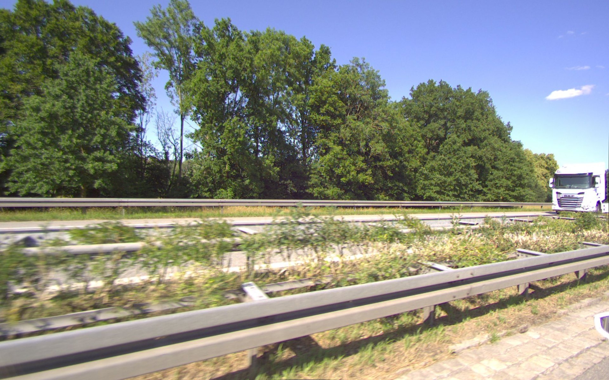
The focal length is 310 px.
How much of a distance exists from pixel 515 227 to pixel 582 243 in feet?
3.03

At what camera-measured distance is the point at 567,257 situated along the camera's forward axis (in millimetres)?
4518

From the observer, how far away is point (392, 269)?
8.95ft

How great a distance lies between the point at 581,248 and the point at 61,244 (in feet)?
20.2

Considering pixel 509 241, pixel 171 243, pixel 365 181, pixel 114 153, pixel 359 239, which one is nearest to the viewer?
pixel 171 243

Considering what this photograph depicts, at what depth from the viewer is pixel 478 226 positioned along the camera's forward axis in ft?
16.5

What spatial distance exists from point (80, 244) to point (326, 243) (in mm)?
2198

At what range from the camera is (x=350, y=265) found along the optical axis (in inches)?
100

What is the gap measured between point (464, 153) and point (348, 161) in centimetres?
1806

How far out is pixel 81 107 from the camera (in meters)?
21.9

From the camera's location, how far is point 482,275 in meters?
3.33

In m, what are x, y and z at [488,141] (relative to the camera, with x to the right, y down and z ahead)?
(32.72, -8.77, 56.23)

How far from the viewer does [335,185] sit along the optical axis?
45.2 m

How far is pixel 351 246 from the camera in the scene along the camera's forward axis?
3441mm

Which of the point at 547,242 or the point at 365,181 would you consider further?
the point at 365,181

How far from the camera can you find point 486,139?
55776mm

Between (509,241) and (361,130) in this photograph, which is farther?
(361,130)

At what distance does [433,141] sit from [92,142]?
63535 mm

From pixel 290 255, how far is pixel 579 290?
4.66 m

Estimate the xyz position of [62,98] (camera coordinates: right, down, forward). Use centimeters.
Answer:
(-1650, -610, 2108)

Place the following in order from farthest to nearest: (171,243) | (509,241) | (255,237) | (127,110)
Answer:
(127,110), (509,241), (255,237), (171,243)

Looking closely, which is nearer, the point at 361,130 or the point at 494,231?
the point at 494,231

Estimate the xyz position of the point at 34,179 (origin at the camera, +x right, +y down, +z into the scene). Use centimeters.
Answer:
(-1922, -88, 2203)
